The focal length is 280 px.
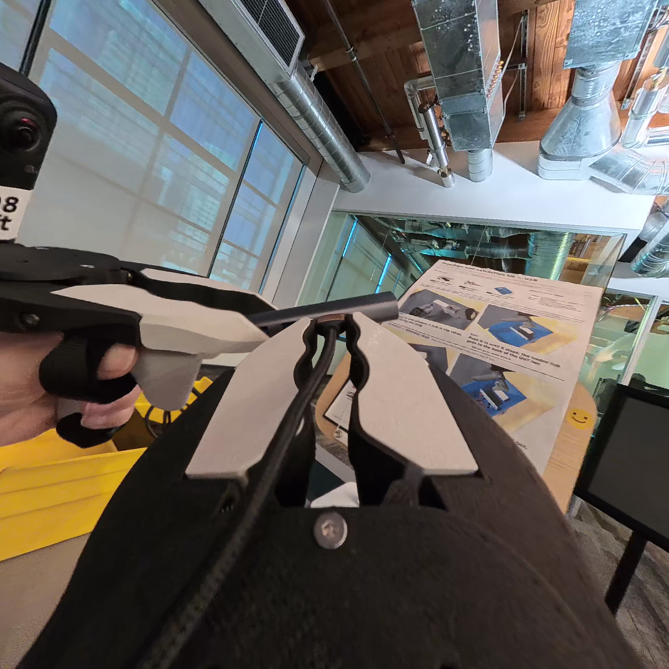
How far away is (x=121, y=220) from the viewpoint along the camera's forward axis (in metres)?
2.334

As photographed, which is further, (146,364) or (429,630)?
(146,364)

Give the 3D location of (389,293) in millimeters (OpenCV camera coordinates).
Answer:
(30, -22, 152)

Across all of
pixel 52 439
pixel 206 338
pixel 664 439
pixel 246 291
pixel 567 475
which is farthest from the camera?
pixel 664 439

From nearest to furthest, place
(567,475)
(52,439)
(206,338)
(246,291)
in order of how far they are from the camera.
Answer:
(206,338) < (246,291) < (567,475) < (52,439)

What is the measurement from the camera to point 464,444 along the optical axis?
6.9cm

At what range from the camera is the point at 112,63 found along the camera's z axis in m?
2.022

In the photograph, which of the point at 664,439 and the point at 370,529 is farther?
the point at 664,439

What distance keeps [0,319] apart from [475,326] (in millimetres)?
495

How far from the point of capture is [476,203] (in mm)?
2693

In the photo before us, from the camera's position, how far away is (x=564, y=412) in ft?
1.127

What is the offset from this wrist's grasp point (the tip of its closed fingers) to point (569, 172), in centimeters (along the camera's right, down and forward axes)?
(187.9, -128.9, 209.7)

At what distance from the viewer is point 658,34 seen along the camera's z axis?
70.52 inches

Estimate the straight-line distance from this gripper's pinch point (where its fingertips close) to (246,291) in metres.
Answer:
0.075

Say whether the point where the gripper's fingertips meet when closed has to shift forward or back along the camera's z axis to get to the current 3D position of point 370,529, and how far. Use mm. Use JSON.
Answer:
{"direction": "back", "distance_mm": 95}

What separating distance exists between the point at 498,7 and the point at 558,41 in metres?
0.712

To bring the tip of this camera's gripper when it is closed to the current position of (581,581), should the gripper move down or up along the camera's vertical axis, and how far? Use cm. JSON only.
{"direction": "down", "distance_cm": 4.8}

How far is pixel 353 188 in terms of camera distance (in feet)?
11.154

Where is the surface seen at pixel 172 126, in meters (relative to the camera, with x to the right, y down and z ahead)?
(-1.386, -1.786, 2.408)

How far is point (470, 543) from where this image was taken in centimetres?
4.9

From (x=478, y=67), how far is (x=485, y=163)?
95.9 centimetres

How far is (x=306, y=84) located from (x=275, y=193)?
1.204 meters

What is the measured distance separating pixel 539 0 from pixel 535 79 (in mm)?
882

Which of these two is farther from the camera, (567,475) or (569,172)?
(569,172)

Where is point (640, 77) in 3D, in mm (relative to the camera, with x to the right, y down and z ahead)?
(2228, -1871, 2041)

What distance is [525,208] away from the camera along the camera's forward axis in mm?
2465

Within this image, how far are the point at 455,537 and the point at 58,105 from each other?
10.065ft
